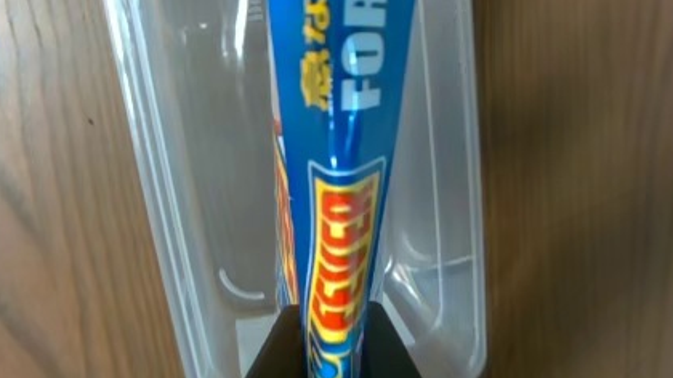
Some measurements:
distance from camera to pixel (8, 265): 27.6 cm
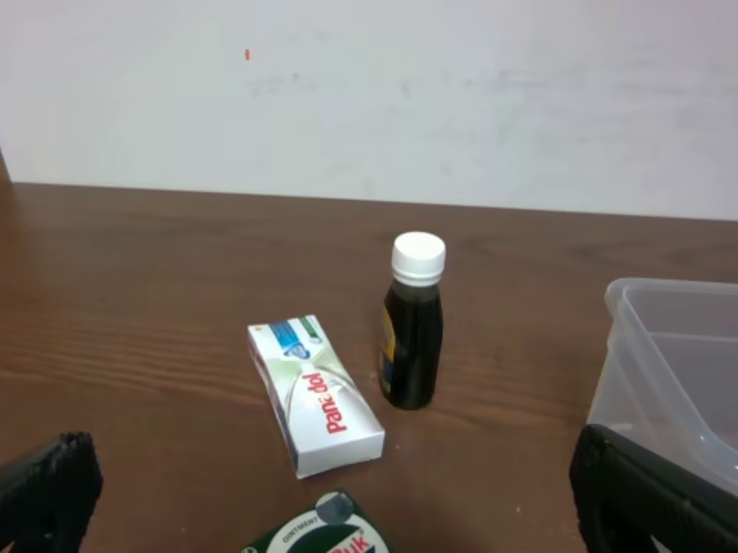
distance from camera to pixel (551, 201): 59.2 cm
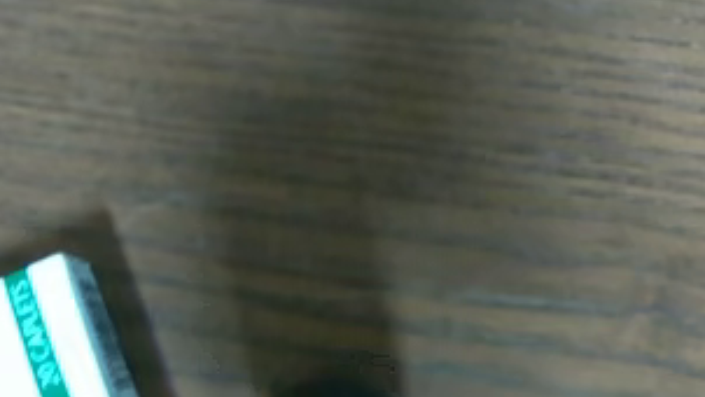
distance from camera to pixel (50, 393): 14.7 cm
